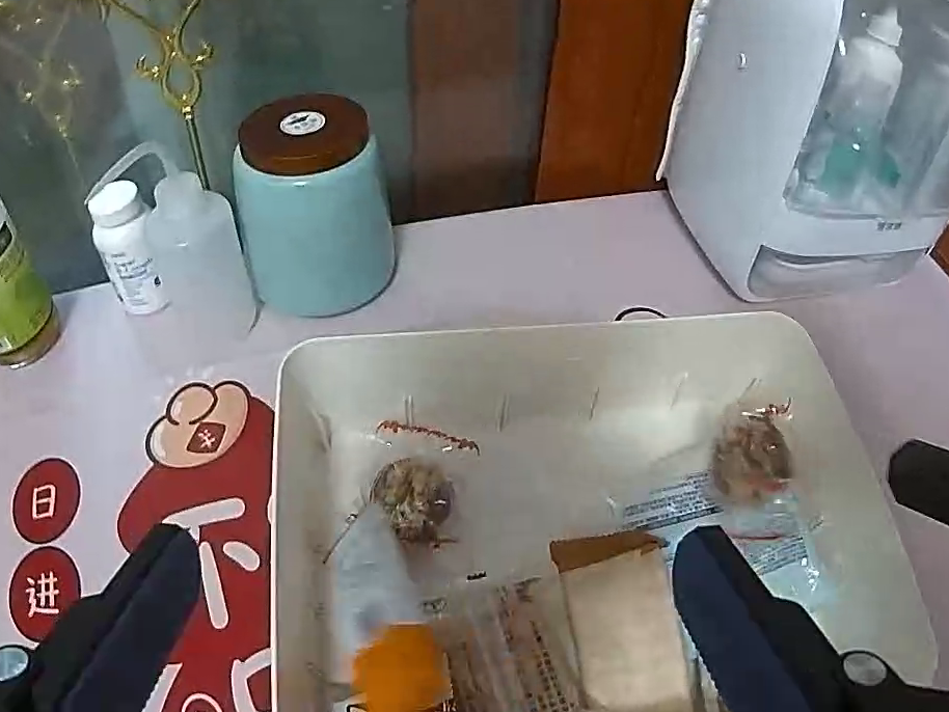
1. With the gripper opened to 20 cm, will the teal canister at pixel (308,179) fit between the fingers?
Yes.
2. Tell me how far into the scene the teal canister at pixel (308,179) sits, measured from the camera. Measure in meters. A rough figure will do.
0.38 m.
